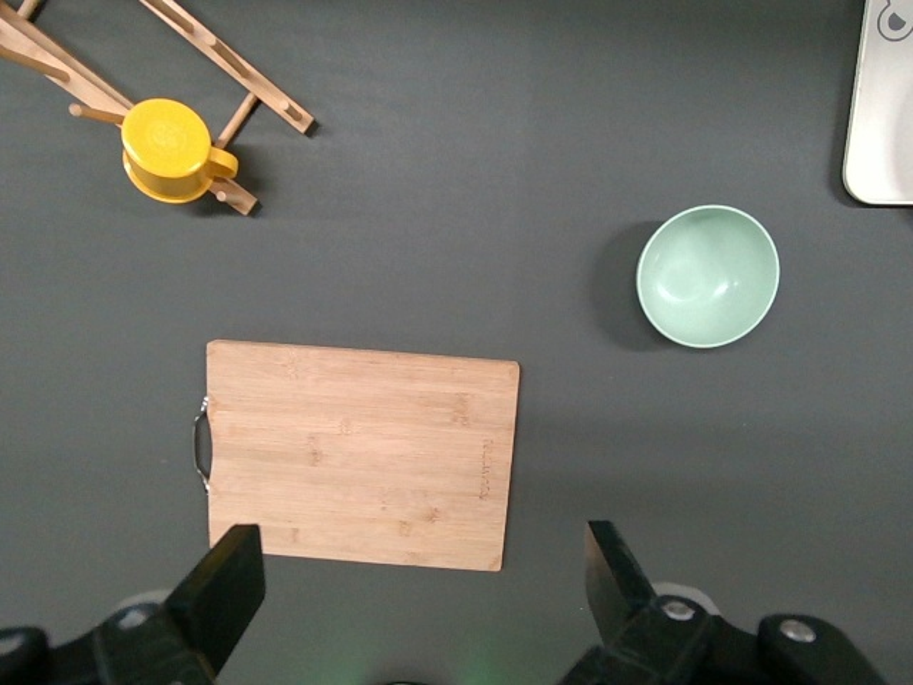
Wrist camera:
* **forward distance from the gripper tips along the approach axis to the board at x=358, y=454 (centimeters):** 42.7
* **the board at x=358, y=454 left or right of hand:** left
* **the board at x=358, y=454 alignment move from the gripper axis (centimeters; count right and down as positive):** -10.1, 9.0
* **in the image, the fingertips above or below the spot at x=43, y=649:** above
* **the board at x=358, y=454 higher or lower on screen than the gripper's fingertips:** higher
